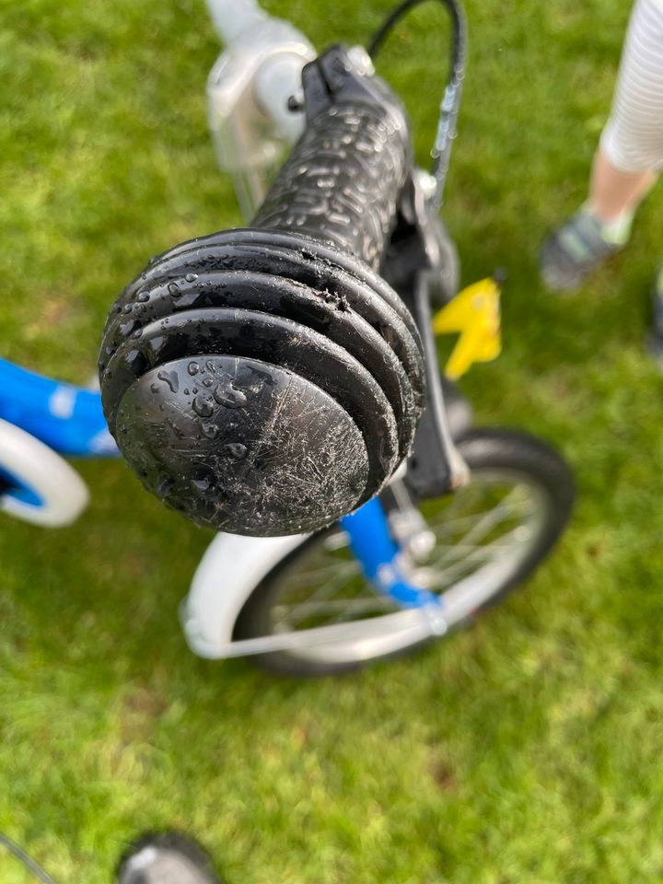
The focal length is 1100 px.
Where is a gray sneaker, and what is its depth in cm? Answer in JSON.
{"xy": [575, 251], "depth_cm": 126.0}
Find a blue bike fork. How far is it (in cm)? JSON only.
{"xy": [383, 557], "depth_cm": 97.6}
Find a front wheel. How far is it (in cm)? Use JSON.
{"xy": [447, 567], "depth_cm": 119.7}
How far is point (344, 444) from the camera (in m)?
0.596
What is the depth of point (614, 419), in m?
1.263
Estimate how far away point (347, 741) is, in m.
1.151
